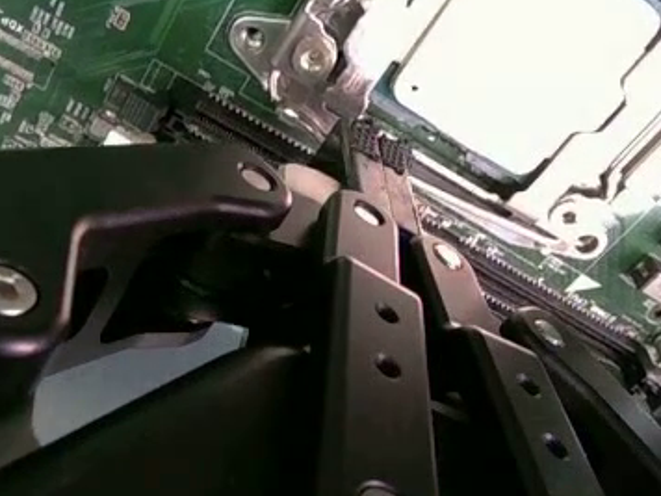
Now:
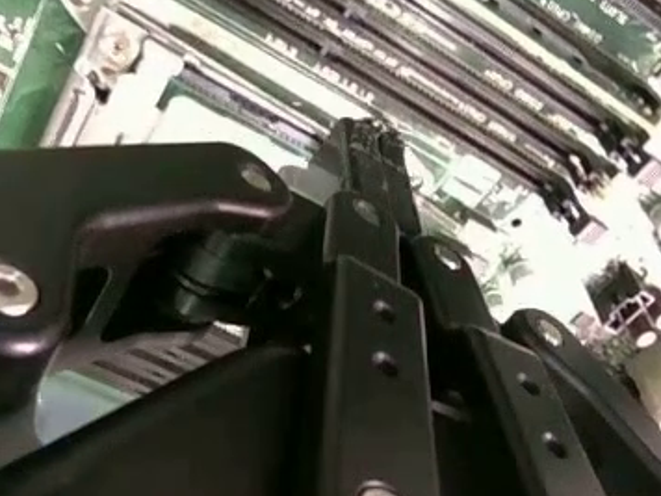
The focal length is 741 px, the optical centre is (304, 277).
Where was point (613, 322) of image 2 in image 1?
out of view
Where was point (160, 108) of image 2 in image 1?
out of view
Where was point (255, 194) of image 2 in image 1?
on the gripper
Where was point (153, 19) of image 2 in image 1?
out of view
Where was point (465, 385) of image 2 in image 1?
on the gripper
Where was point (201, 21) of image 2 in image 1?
out of view
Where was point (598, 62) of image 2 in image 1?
out of view
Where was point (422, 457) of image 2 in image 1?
on the gripper
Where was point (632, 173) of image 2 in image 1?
out of view
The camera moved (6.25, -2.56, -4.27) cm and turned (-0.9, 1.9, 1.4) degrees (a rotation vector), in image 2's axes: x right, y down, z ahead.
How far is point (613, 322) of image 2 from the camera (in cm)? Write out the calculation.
Same point in image 1: out of view, so can't triangulate
Depth ≈ 21.3 cm
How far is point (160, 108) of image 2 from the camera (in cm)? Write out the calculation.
Same point in image 1: out of view, so can't triangulate
Depth ≈ 17.8 cm
